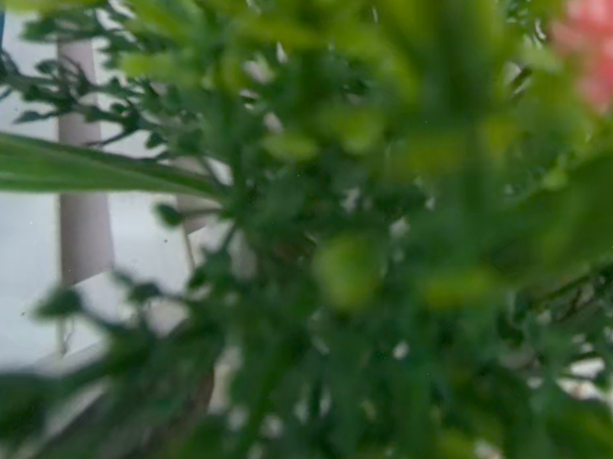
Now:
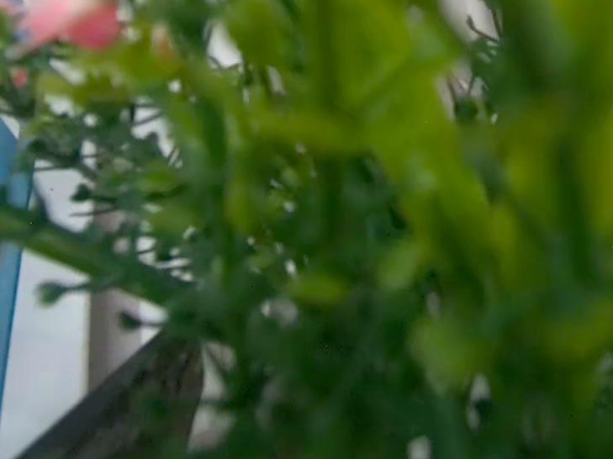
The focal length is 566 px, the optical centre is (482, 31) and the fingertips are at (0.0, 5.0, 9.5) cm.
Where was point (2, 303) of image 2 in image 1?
out of view
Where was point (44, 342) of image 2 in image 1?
[18, 237]
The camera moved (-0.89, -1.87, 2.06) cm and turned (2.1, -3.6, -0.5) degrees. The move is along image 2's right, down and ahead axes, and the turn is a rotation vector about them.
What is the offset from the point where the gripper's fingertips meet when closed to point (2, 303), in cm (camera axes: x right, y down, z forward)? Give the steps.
Same point in image 1: out of view, so can't triangulate
Depth by eye ≈ 16.0 cm
Right of the camera ≈ -13.6 cm
Down from the camera ≈ 7.2 cm
Offset = (right, down, depth) − fingertips = (-13.6, 7.2, 16.0) − (0.0, 5.0, 9.5) = (-13.6, 2.2, 6.5) cm
Is that point where the fingertips would close? no
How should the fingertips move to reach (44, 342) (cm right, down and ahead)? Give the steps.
Same point in image 1: (18, 237)
Lens distortion: small
Corrected for the turn = (18, 237) rotated by (-2.1, 3.6, 0.5) degrees = (67, 247)
Shift in y = 247 − 342 = -95 px
Pixels from centre = 247 − 31 = 216 px
Depth = (focal length × move down − pixels from centre × move ahead) / shift = (566 × (-1.87) − 216 × 2.06) / (-95) = (-1058.42 − 444.96) / (-95) = -1503.38 / (-95) = 15.8 cm
Right of the camera ≈ -12.3 cm
Down from the camera ≈ 8.2 cm
Offset = (right, down, depth) − fingertips = (-12.3, 8.2, 15.8) − (0.0, 5.0, 9.5) = (-12.3, 3.2, 6.3) cm
Is that point where the fingertips would close? no
